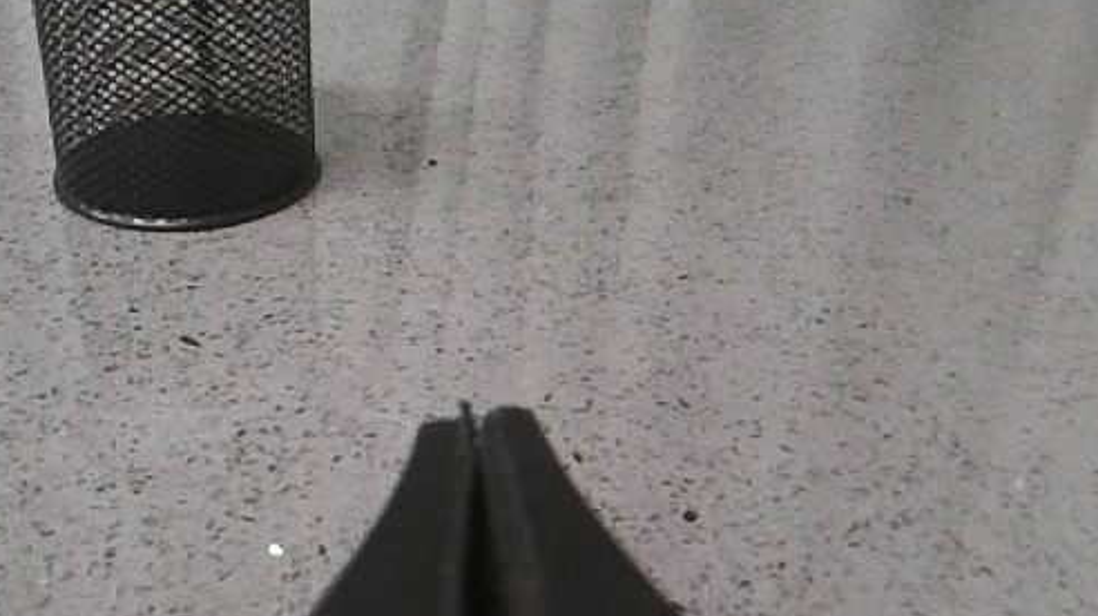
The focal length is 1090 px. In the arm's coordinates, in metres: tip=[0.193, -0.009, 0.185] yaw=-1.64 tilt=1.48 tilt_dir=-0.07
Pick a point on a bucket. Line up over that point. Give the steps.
Bucket: at (179, 27)
Where the gripper would land: below the image
Gap right in the image: about -0.077 m
Gap up in the image: about 0.192 m
Image right, in the arm's axes = (cos(yaw), sin(yaw)) = (cos(-1.64), sin(-1.64)) = (-0.069, -0.998)
Image up, in the arm's axes = (-sin(yaw), cos(yaw)) = (0.998, -0.069)
Move = gap right * image right + gap up * image up = -0.077 * (-0.069, -0.998) + 0.192 * (0.998, -0.069) = (0.197, 0.064) m
Target = tip + move = (0.193, -0.009) + (0.197, 0.064) = (0.390, 0.055) m
Distance to move = sqrt(0.197^2 + 0.064^2) = 0.207 m
Lined up before moving (within 0.02 m)? 0.207 >= 0.02, so no
